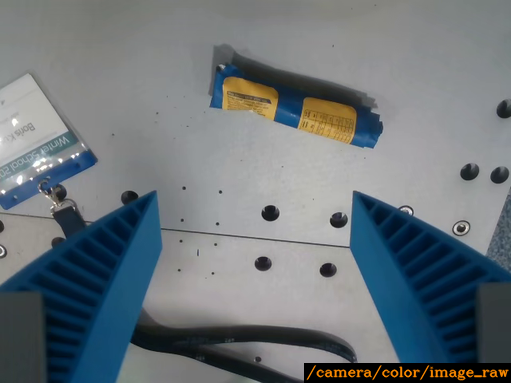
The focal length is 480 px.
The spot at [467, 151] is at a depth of 47cm.
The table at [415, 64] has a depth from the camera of 43cm.
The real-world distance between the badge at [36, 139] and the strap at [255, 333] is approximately 31cm.
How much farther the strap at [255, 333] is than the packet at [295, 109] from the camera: 14cm.
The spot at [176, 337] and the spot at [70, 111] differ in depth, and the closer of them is the spot at [70, 111].
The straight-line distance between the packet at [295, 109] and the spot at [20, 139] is 26cm.
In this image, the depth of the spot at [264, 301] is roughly 54cm.
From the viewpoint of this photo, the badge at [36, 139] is 46cm away.
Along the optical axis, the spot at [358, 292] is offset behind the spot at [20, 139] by 8cm.
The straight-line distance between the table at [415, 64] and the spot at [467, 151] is 10cm.
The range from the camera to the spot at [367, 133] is 43cm.
